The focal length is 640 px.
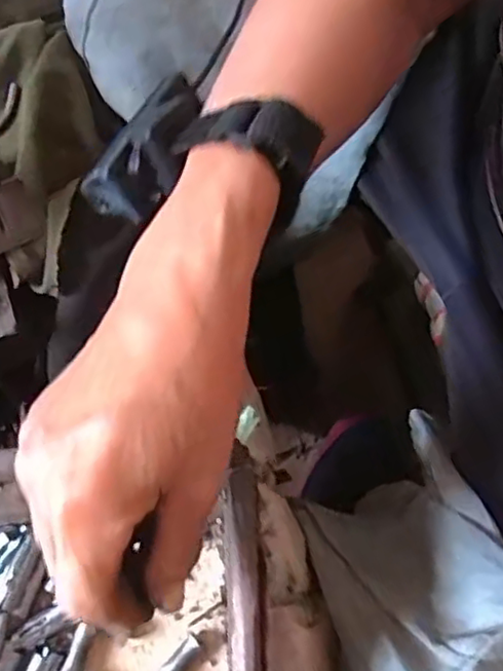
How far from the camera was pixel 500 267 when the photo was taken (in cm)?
38.9

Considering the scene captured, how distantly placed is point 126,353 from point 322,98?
165mm

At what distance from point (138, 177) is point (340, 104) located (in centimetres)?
10.6

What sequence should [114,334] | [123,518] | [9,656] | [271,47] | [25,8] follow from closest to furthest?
[123,518]
[114,334]
[271,47]
[9,656]
[25,8]

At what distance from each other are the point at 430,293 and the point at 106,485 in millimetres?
413

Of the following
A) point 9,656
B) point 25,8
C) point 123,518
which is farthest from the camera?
point 25,8

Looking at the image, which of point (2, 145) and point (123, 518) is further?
point (2, 145)

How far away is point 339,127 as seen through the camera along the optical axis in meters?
0.313

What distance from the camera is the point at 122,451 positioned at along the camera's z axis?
0.203 metres

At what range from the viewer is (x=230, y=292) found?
227 millimetres

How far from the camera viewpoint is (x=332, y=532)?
0.466 metres

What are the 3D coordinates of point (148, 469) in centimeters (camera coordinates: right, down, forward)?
(-3.3, 4.3, 20.6)

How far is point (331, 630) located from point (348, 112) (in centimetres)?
28.0

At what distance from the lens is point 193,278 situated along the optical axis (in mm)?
220

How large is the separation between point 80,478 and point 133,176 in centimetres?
13.7

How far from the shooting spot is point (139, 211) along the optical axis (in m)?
0.286

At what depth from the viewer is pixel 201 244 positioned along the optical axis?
8.86 inches

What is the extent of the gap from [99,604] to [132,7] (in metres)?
0.366

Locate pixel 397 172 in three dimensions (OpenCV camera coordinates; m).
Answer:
(0.094, -0.107, 0.423)

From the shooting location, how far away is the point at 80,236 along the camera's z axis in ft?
1.293

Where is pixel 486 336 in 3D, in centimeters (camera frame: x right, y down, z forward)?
(13.7, 0.0, 39.2)

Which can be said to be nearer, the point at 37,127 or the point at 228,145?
the point at 228,145

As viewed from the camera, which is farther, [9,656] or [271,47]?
[9,656]
